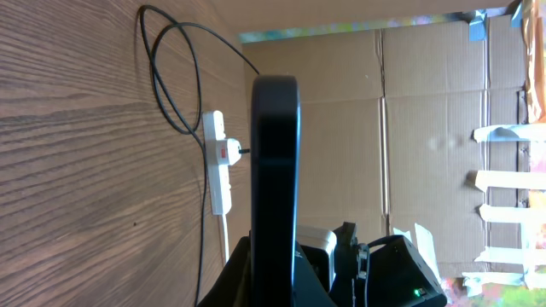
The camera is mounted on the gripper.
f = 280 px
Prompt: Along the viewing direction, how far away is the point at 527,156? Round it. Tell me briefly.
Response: 85 cm.

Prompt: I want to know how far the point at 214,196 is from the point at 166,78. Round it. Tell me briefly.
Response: Around 24 cm.

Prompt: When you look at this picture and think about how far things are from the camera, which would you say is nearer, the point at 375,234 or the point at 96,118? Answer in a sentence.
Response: The point at 96,118 is the nearer one.

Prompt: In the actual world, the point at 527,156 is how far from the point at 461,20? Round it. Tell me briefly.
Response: Roughly 47 cm in a straight line.

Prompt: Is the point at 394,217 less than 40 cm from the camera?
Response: no

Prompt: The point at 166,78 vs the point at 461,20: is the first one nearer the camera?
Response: yes

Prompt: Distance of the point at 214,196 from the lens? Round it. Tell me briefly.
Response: Estimated at 55 cm.

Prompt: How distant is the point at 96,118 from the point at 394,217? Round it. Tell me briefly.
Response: Estimated: 91 cm.

